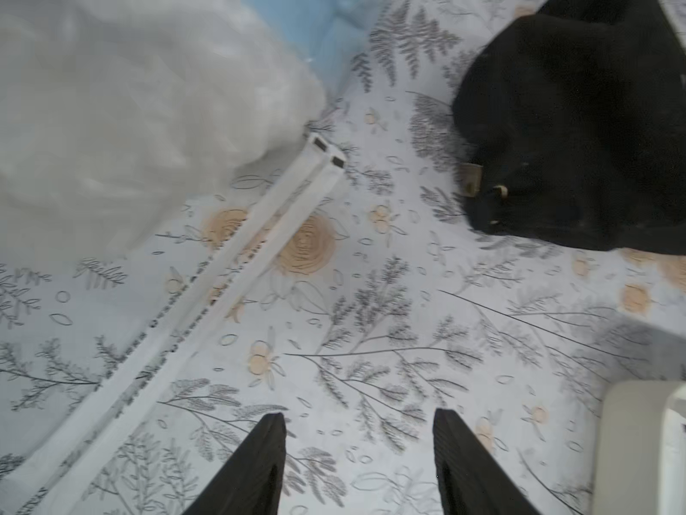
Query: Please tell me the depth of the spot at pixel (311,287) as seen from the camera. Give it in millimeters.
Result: 171
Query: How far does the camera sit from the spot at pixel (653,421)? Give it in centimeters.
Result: 14.4
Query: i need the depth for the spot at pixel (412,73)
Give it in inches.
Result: 7.9
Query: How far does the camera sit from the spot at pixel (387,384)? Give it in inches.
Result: 6.5
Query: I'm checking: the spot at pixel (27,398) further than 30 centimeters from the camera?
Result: No.
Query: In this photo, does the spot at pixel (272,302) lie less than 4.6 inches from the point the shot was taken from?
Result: No.
